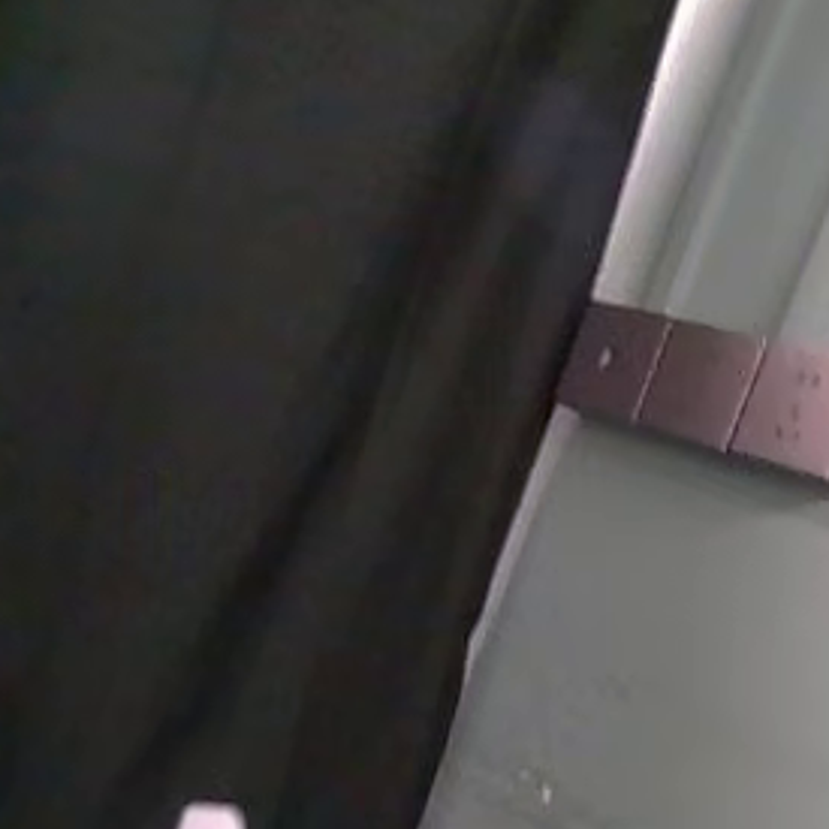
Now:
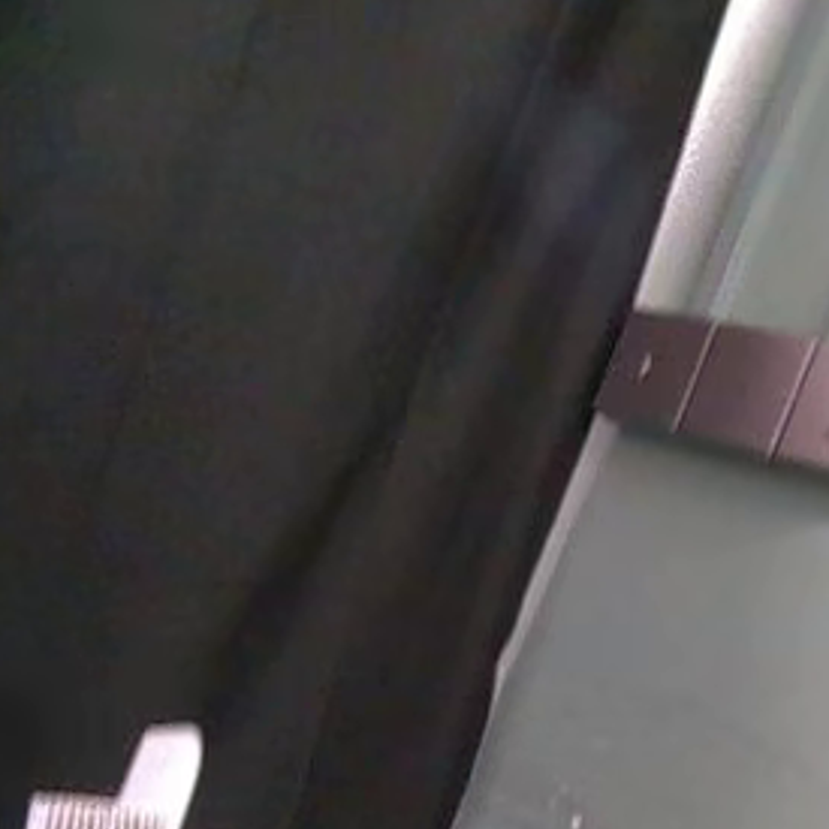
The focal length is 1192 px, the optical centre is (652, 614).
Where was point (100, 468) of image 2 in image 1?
[83, 474]
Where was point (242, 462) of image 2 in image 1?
[219, 462]
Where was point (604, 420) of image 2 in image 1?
[564, 410]
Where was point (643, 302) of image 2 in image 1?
[600, 297]
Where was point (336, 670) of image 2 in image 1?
[314, 655]
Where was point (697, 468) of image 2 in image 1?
[656, 457]
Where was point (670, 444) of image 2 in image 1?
[629, 435]
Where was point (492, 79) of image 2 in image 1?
[451, 80]
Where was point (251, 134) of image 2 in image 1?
[218, 145]
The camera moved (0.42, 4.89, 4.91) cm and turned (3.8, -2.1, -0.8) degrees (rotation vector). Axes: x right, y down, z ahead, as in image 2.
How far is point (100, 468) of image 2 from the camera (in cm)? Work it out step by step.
Match in image 1: (83, 474)
Lens distortion: small
Without the rotation = (83, 474) rotated by (-3.8, 2.1, 0.8) degrees = (140, 548)
Disparity in y = 548 − 468 = 80 px
Pixels from centre = 548 − 614 = -66 px
Depth = (focal length × move down − pixels from centre × move ahead) / disparity = (1192 × 4.89 − (-66) × 4.91) / 80 = (5828.88 − (-324.06)) / 80 = 6152.94 / 80 = 76.9 cm
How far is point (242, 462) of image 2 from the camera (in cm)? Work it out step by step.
Match in image 1: (219, 462)
Lens distortion: small
Without the rotation = (219, 462) rotated by (-3.8, 2.1, 0.8) degrees = (272, 538)
Disparity in y = 538 − 462 = 76 px
Pixels from centre = 538 − 614 = -76 px
Depth = (focal length × move down − pixels from centre × move ahead) / disparity = (1192 × 4.89 − (-76) × 4.91) / 76 = (5828.88 − (-373.16)) / 76 = 6202.04 / 76 = 81.6 cm
